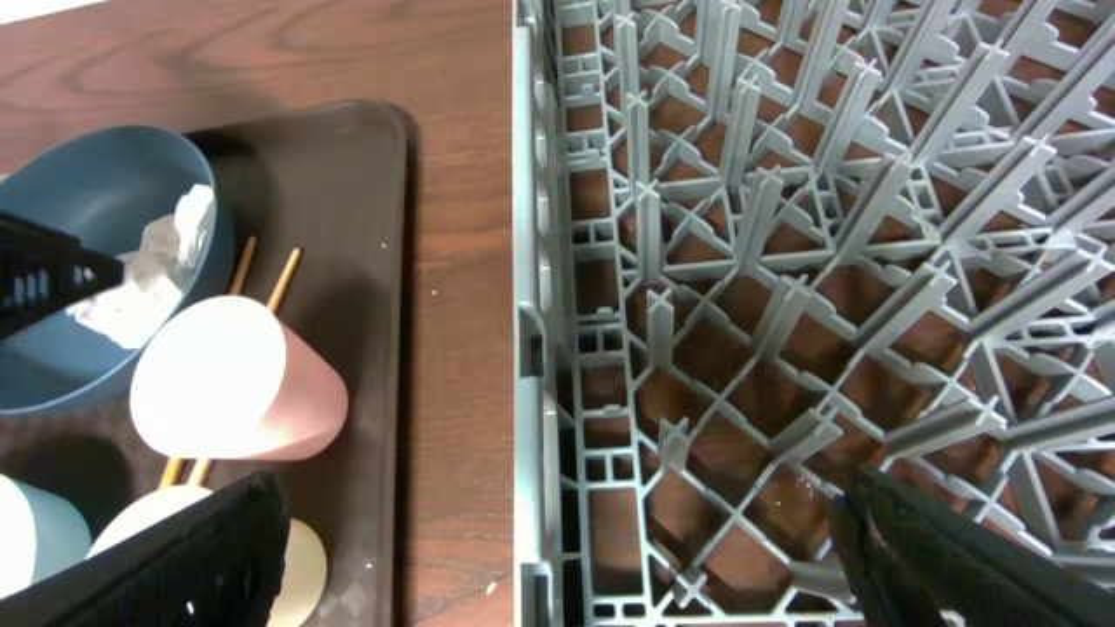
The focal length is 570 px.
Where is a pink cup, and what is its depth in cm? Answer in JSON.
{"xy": [237, 392], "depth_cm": 25.1}
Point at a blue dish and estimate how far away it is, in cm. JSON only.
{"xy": [107, 183], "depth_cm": 40.6}
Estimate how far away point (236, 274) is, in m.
0.381
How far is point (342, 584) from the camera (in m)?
0.294
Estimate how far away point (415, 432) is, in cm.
32.0
